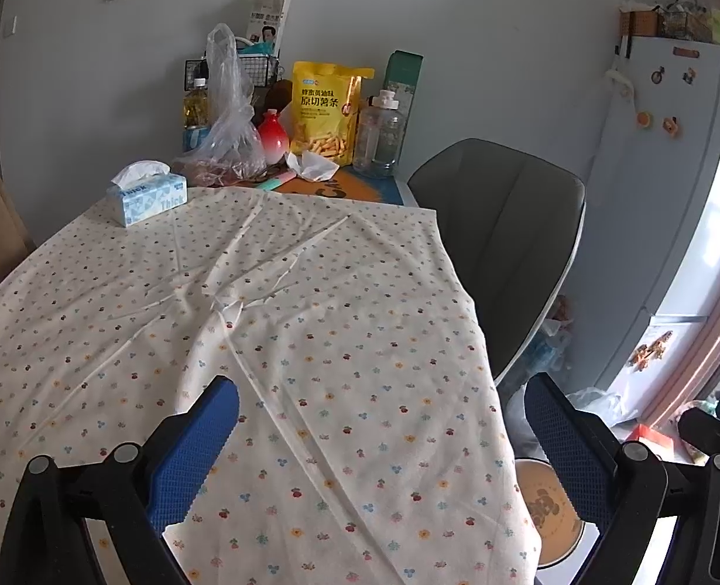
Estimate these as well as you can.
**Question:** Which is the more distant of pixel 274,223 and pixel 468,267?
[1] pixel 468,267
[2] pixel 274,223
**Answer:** 1

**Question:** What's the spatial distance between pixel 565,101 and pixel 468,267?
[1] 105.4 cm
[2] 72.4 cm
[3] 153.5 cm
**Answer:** 2

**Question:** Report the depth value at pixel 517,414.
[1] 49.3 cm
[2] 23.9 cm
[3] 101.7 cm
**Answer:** 3

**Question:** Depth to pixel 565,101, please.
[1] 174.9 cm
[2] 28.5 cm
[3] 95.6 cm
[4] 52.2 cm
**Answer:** 3

